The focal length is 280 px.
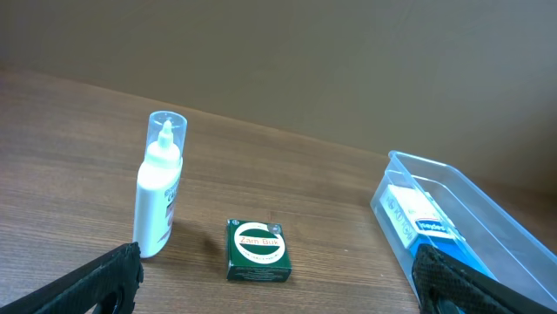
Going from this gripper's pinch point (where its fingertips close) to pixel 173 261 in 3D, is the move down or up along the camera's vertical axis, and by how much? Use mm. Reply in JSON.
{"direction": "down", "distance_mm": 69}

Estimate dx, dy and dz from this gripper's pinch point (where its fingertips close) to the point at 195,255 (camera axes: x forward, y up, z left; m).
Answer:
(0.197, -0.068, 0.087)

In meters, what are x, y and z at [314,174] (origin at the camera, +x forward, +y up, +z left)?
(0.517, -0.029, -0.063)

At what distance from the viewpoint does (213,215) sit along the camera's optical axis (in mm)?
352

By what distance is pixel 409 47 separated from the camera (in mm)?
566

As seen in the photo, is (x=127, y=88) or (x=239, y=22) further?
(x=127, y=88)

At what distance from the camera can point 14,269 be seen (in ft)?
0.753

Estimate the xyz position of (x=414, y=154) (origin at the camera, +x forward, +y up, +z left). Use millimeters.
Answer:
(700, 8, -336)

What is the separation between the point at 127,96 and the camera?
22.09 inches

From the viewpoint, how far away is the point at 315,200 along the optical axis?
1.463 feet

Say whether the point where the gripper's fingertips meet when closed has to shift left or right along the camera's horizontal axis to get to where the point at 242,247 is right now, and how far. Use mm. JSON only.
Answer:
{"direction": "left", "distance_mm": 37}

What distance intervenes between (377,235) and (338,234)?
6.7cm

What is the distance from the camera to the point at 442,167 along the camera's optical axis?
0.467 metres

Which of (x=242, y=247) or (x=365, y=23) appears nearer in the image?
(x=242, y=247)

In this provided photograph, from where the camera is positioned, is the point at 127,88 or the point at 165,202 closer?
the point at 165,202

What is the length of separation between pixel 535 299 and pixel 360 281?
201 mm

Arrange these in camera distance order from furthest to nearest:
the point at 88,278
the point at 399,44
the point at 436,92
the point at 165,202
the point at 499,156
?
the point at 499,156
the point at 436,92
the point at 399,44
the point at 165,202
the point at 88,278

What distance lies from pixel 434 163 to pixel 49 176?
21.34 inches

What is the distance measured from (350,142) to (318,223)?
0.322 m

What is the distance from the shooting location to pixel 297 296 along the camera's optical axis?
28.8cm

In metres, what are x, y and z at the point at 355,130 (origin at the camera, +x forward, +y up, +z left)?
(0.655, 0.064, -0.175)

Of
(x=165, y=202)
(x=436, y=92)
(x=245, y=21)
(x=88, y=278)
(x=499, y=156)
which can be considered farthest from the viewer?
(x=499, y=156)

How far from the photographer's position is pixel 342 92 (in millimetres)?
605

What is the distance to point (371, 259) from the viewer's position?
36.7 centimetres

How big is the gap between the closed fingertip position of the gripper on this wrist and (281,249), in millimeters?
213

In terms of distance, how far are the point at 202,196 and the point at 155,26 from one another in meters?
0.351

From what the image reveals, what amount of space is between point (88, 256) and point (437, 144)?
0.720 metres
